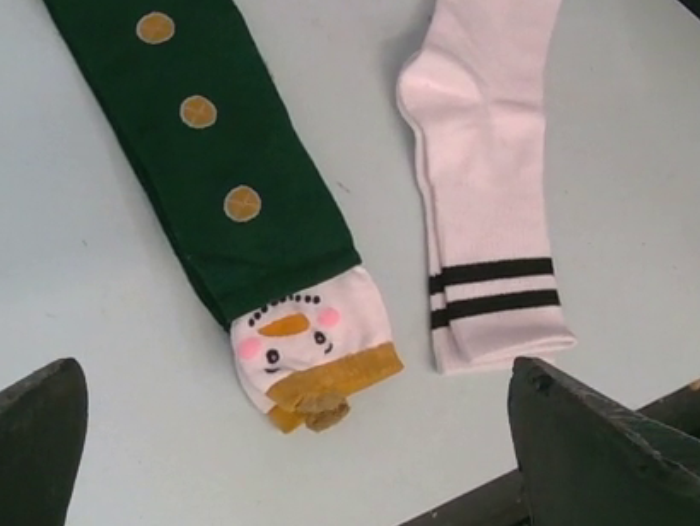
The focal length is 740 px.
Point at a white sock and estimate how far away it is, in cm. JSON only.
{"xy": [468, 87], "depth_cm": 39.7}
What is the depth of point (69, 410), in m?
0.137
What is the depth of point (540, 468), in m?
0.130
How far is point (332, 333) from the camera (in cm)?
34.3
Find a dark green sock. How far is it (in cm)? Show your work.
Position in the image: (137, 0)
Endpoints: (113, 126), (257, 51)
Size in the image = √((257 − 113)² + (126 − 51)²) = 162 px
Real size ≈ 7.9 cm
Distance = focal length × real size ÷ size in the image = 740 × 7.9 ÷ 162 = 36.1 cm
